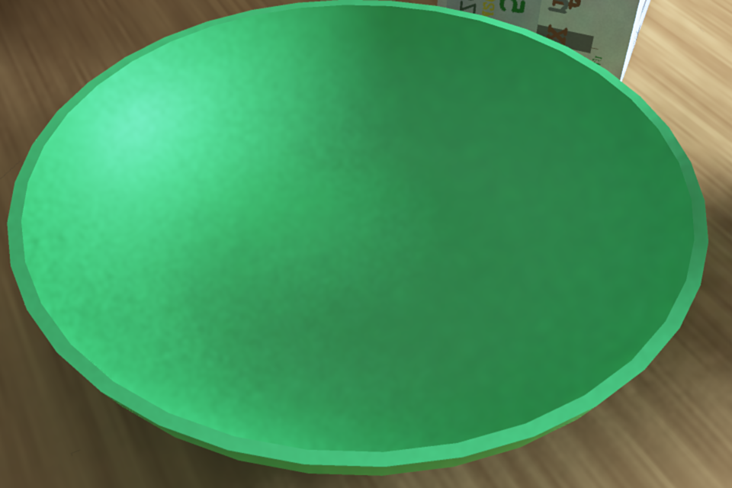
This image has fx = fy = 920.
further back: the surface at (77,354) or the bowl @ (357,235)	bowl @ (357,235)
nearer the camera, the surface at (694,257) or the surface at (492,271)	surface at (694,257)
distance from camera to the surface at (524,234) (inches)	9.8
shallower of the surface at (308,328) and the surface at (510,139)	surface at (308,328)
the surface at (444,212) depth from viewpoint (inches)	10.2
